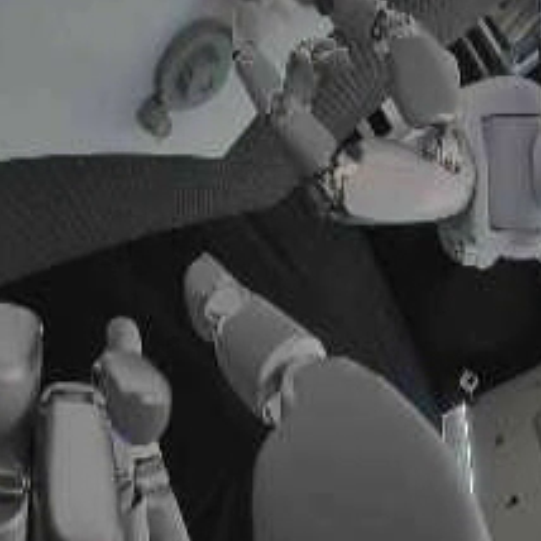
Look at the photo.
depth of point [367, 64]
No need to be exact.
Answer: The camera is 47 cm from point [367, 64].
Depth estimate for point [216, 127], please. No need to be exact.
Answer: It's about 34 cm away.
Less than 40 cm from the camera: is that where point [89, 228] is? Answer yes or no.
Answer: Yes.
What depth does the camera see point [150, 213] at? No need to be exact.
Answer: It's about 39 cm away.
